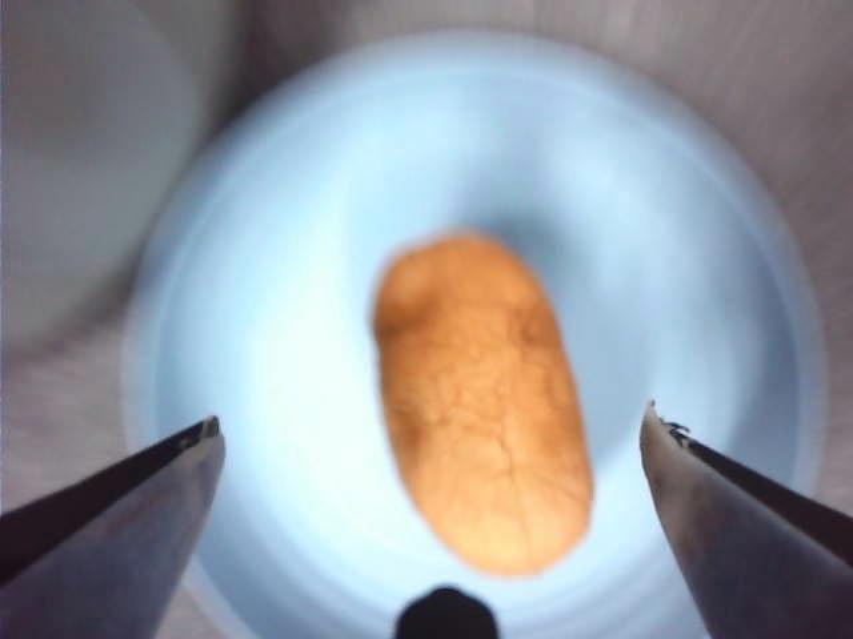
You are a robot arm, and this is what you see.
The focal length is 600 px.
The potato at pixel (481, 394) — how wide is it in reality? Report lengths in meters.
0.051
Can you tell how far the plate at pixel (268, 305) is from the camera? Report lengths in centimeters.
21.0
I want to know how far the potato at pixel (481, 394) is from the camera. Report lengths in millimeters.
151
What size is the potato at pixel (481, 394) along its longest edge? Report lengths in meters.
0.092
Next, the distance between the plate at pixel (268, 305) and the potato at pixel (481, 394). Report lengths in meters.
0.095
